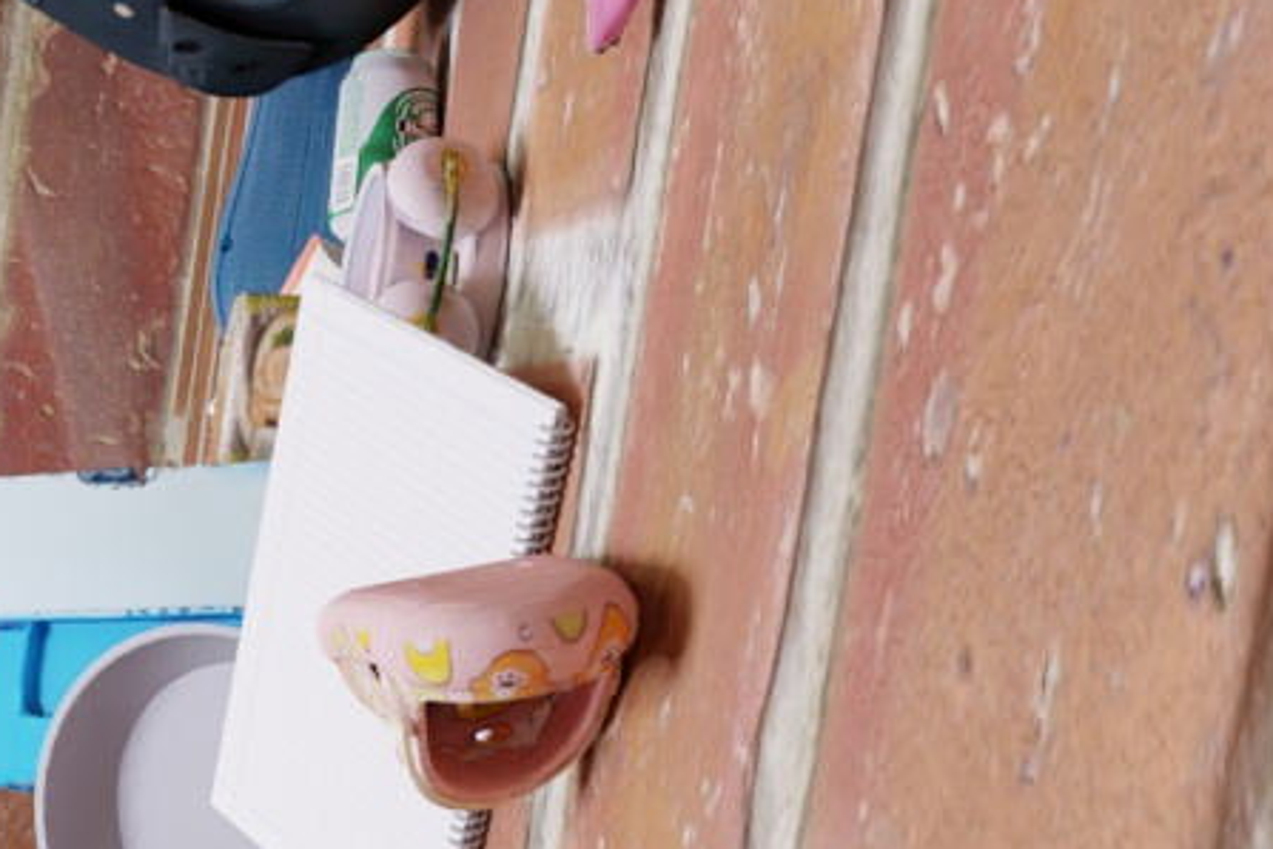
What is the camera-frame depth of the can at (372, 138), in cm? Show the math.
Opposite edges: (364, 51), (334, 257)
Physical span across the view ≈ 10.9 cm
Span in pixels = sqrt((364 - 334)^2 + (257 - 51)^2) = 208 px
Focal length ≈ 2610 px
Depth = focal length * physical span / span in pixels = 2610 * 10.9 / 208 = 136.8 cm
